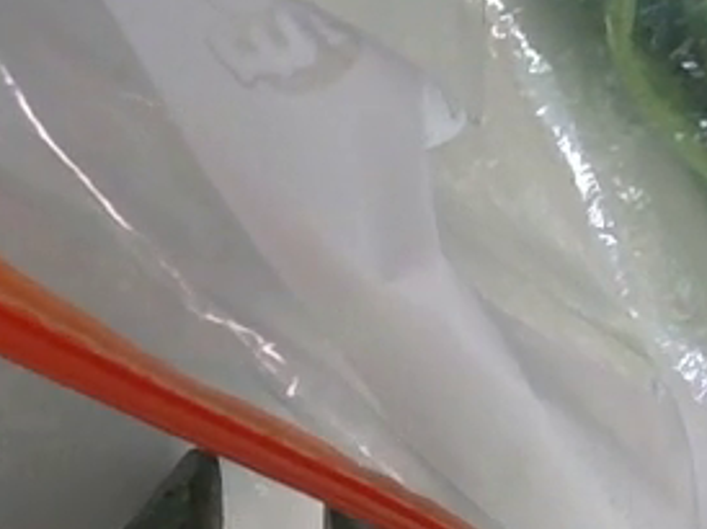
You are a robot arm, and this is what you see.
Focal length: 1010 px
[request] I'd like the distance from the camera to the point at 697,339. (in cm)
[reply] About 24.6 cm
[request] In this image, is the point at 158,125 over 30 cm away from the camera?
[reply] No
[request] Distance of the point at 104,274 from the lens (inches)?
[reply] About 5.6 in
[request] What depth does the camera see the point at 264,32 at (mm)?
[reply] About 158 mm
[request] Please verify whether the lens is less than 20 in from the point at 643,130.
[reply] Yes
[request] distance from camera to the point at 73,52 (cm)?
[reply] About 13.7 cm
